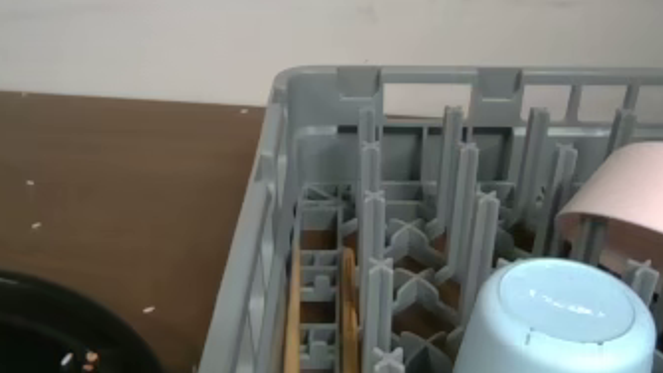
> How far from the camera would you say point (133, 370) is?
About 32.6 cm.
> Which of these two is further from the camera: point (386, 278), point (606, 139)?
Point (606, 139).
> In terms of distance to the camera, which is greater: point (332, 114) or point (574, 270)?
Point (332, 114).
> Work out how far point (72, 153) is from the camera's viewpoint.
About 56.7 cm.
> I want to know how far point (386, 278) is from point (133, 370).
About 14.7 cm.
